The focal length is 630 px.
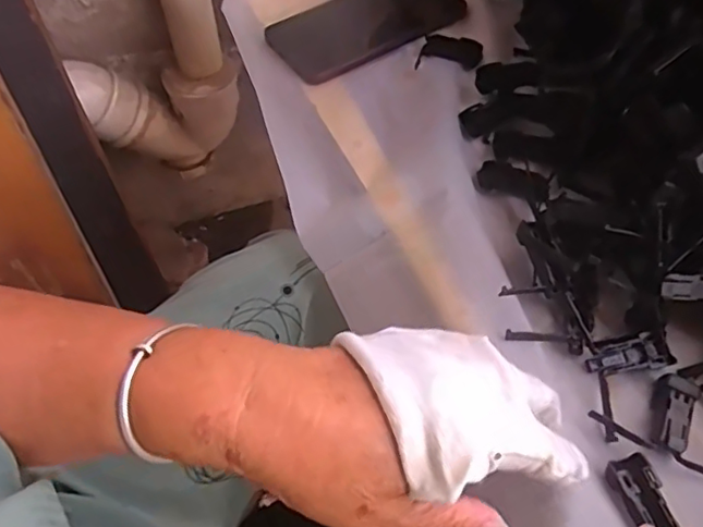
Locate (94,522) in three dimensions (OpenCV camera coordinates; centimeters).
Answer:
(-14.6, 14.8, 37.5)

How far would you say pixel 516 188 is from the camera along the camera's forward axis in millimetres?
430

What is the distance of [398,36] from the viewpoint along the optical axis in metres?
0.524

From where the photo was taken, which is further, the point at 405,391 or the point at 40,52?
the point at 40,52

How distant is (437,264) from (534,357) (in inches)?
3.12

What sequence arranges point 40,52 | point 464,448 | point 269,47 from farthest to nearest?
point 40,52 > point 269,47 > point 464,448

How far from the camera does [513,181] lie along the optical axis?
0.430m

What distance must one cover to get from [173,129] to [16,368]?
532 mm

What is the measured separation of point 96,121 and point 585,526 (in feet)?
2.028

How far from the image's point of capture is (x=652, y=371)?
1.165 ft

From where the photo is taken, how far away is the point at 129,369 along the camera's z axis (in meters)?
0.259

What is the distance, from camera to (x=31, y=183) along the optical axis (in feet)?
2.063

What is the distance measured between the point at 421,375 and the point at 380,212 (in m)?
0.193

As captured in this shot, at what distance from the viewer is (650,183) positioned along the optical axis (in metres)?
0.347

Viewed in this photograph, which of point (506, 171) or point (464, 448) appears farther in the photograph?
point (506, 171)

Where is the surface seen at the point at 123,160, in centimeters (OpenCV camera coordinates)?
(-29.1, -13.2, 83.5)

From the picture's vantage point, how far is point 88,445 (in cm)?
27.8

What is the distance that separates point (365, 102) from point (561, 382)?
255 mm

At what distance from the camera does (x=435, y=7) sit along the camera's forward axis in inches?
21.32

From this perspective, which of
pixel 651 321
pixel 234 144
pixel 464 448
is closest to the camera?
pixel 464 448

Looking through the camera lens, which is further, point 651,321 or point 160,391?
point 651,321

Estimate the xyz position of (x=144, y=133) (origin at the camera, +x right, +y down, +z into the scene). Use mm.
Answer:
(-233, -147, 734)

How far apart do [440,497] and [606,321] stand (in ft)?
0.634
